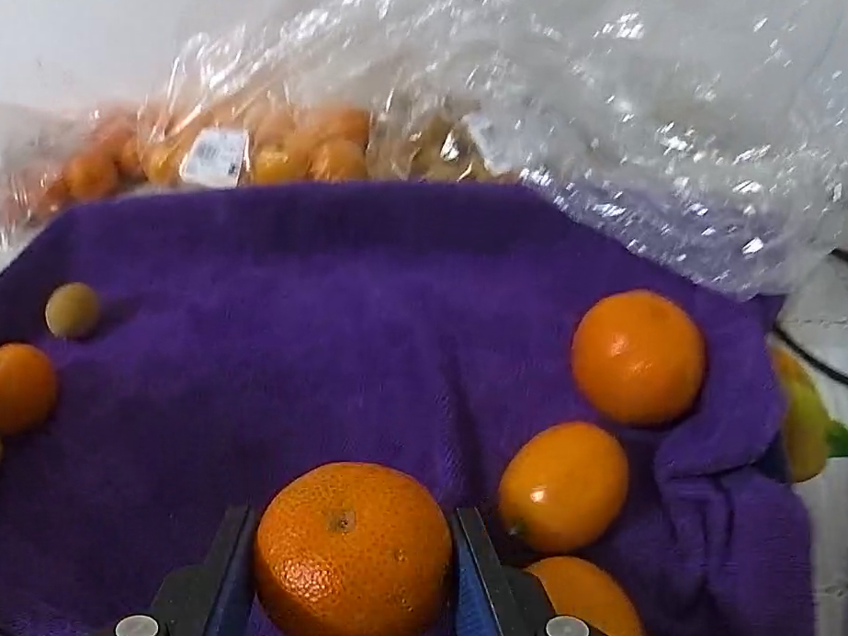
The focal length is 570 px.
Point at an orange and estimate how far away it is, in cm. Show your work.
Position in the image: (353, 547)
Edges: (254, 544), (446, 577)
Apparent size = √((446 - 254)² + (577 - 544)²) = 195 px
Actual size ≈ 3.8 cm
Depth = focal length · actual size / apparent size = 570 · 3.8 / 195 = 11.1 cm
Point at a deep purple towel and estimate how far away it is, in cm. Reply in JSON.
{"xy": [282, 331], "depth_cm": 22.8}
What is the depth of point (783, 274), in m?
0.144
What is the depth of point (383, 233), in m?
0.239
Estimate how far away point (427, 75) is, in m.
0.276
